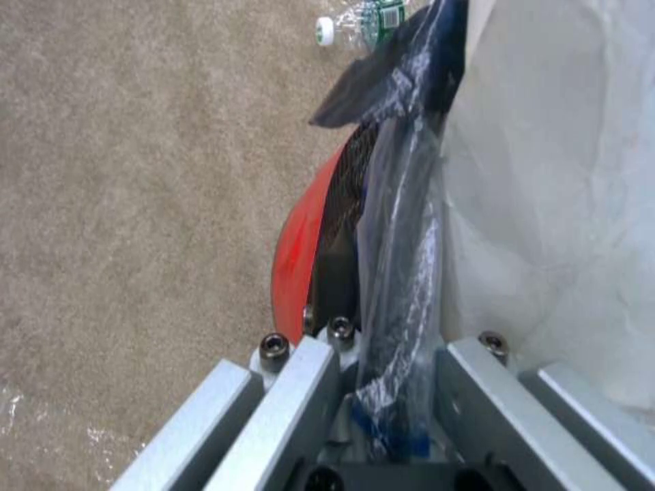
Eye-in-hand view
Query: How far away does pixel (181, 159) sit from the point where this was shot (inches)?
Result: 17.5 in
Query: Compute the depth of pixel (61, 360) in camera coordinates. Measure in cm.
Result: 34.5 cm
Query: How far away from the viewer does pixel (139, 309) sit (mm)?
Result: 379 mm
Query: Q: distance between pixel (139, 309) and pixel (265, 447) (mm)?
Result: 372 mm
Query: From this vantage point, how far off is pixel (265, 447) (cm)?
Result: 6.6 cm
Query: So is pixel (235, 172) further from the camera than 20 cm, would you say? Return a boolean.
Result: true
